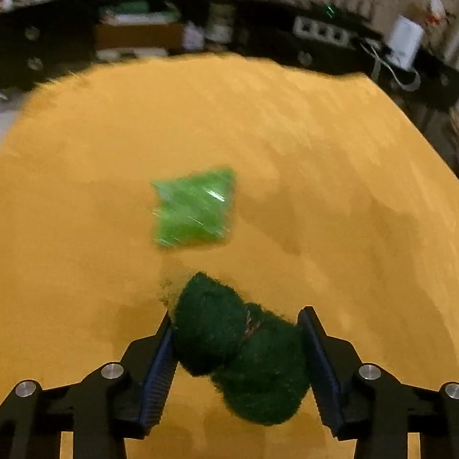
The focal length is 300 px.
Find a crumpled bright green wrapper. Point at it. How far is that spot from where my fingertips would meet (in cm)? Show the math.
Where the fingertips would meet: at (238, 320), depth ≈ 13.1 cm
Crumpled bright green wrapper: at (193, 213), depth ≈ 19.8 cm
Ahead = object depth − fingertip depth = 19.8 − 13.1 = 6.7 cm
Right of the fingertips ≈ -3.0 cm
Down from the fingertips ≈ -5.4 cm
Distance = √(ahead² + right² + down²) = √(6.7² + (-3.0)² + (-5.4)²) = 9.1 cm
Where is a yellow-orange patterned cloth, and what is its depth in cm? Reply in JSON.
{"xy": [336, 191], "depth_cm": 26.4}
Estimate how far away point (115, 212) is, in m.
0.20
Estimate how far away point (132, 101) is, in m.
0.30
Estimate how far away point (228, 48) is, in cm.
116.3
